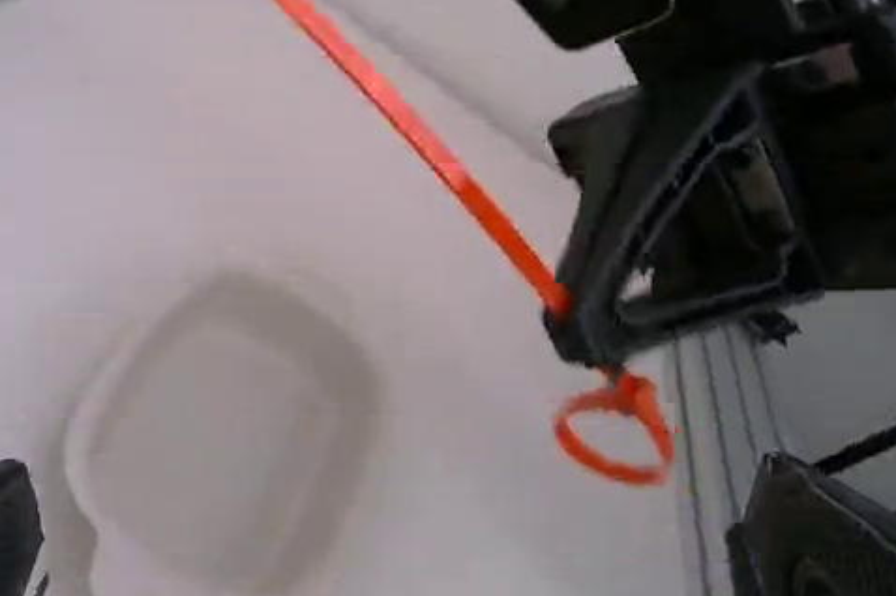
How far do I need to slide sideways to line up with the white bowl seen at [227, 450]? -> 0.089 m left, roughly.
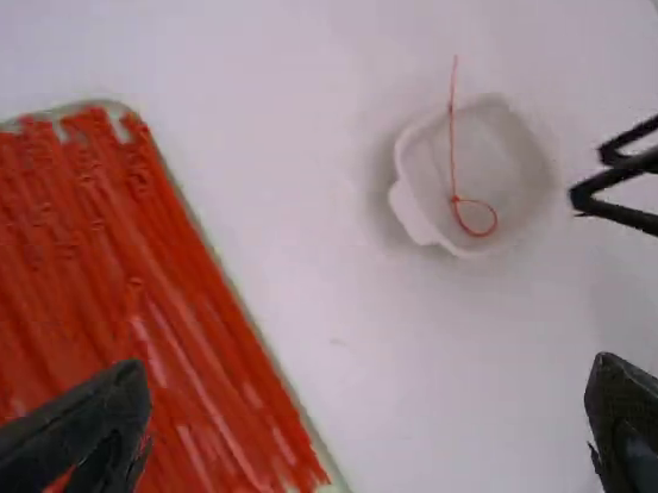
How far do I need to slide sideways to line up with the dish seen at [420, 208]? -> 0.046 m right, roughly.
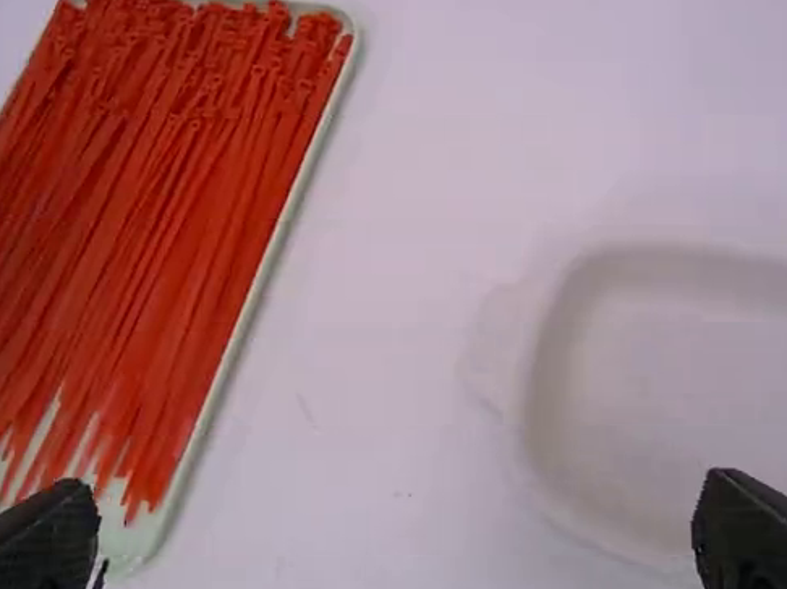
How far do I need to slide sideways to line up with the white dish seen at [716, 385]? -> 0.152 m right, roughly.
